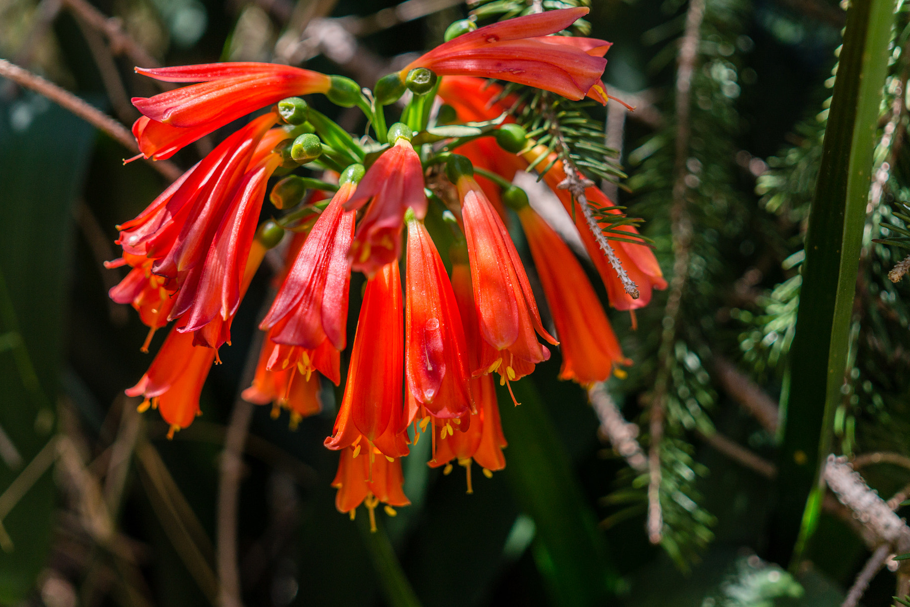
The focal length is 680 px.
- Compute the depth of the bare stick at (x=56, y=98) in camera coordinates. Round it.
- It's 8 inches away.
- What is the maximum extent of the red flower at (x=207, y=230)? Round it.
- Looks like 2 inches.
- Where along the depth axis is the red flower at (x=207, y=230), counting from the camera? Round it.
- Somewhere near 7 inches.
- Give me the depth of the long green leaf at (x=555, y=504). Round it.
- I'd estimate 9 inches.
